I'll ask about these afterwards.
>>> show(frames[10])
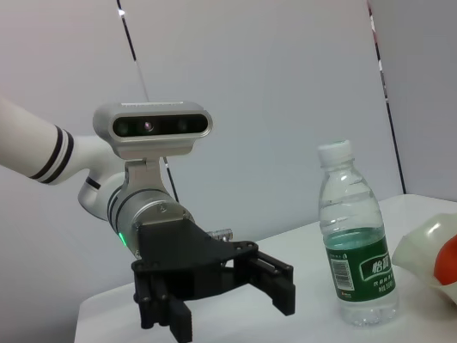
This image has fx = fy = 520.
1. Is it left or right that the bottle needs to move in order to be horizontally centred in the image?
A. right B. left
B
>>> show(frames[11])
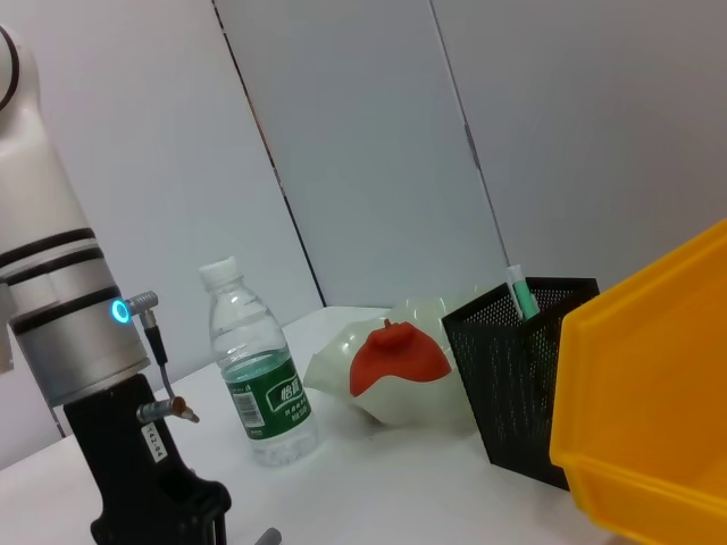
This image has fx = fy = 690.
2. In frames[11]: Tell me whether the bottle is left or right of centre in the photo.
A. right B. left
B
